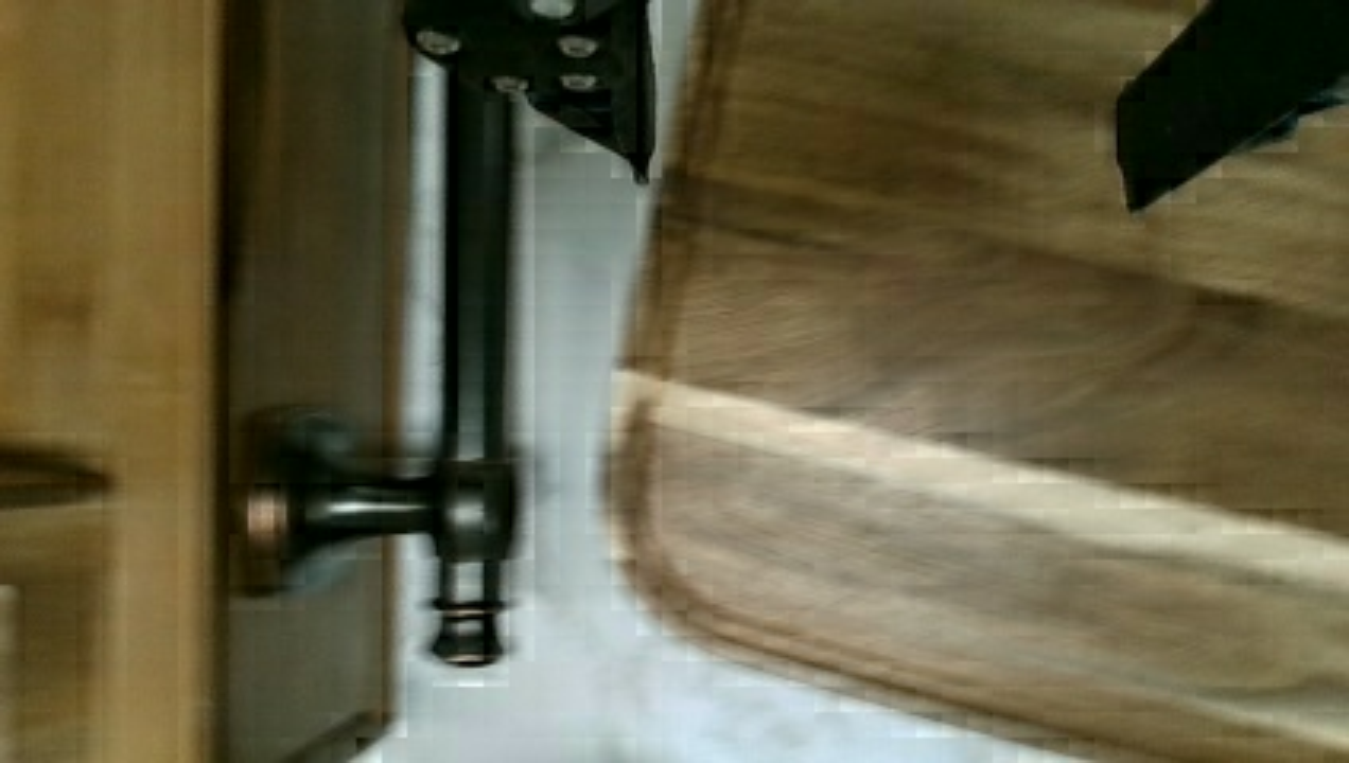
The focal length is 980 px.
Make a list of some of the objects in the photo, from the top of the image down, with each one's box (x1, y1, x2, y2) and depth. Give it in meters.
1. wooden cutting board: [611, 0, 1349, 760], 0.329 m
2. wooden cabinet: [0, 0, 407, 763], 0.234 m
3. dark bronze bar handle: [239, 79, 519, 668], 0.262 m

